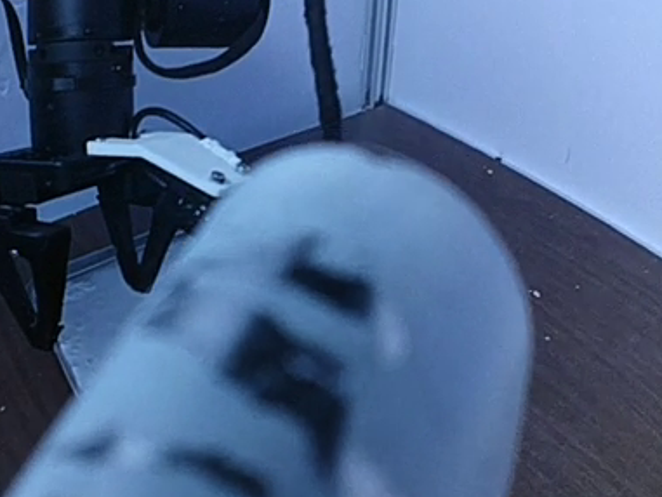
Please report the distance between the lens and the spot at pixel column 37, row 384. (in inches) 15.3 inches.
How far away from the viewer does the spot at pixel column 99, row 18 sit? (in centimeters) 25.4 centimeters.
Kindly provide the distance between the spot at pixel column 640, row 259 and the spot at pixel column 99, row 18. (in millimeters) 552 millimeters.
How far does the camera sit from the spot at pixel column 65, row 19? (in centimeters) 24.8 centimeters.
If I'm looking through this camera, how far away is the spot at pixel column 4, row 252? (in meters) 0.251 meters.
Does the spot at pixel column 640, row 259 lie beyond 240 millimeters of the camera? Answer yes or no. Yes.
